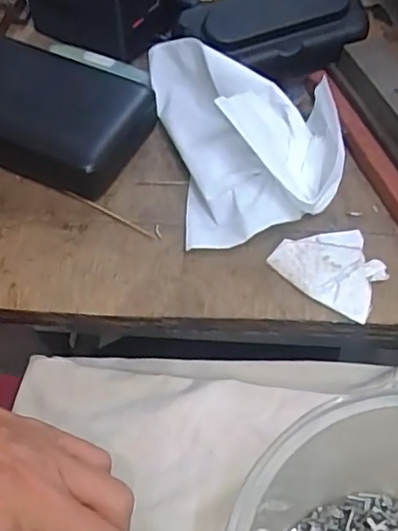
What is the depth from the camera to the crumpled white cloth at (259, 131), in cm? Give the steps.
Opposite edges: (194, 38), (194, 250)
Real size across the view ~ 11.2 cm
Size in the image = 250 - 38 = 212 px
Focal length ~ 600 px
Depth = focal length * real size / size in the image = 600 * 11.2 / 212 = 31.7 cm
